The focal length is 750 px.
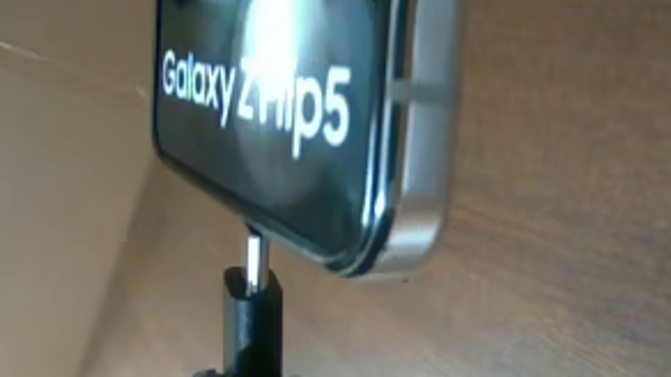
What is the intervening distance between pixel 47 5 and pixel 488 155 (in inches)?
23.30

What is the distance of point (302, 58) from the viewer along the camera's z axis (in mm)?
73

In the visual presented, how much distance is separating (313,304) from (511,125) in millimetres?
193

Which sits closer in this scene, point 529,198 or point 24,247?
point 529,198

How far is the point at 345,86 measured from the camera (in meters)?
0.07

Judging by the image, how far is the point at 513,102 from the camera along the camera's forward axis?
16.26 inches

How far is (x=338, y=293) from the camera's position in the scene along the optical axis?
0.50 metres

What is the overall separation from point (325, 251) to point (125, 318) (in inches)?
31.64

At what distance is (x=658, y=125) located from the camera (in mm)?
337

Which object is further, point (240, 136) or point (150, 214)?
point (150, 214)

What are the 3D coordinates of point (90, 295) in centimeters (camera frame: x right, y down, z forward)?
(-30.3, 13.2, 90.7)

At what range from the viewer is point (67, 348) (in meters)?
0.91

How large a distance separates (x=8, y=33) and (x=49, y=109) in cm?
9.7

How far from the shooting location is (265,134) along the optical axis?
8.2 centimetres

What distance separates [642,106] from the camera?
346mm

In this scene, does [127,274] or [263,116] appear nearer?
[263,116]

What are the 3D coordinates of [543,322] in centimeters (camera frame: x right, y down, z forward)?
(9.6, 6.2, 36.2)

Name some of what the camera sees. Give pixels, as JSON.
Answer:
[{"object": "thin black charger cable", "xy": [256, 329]}]
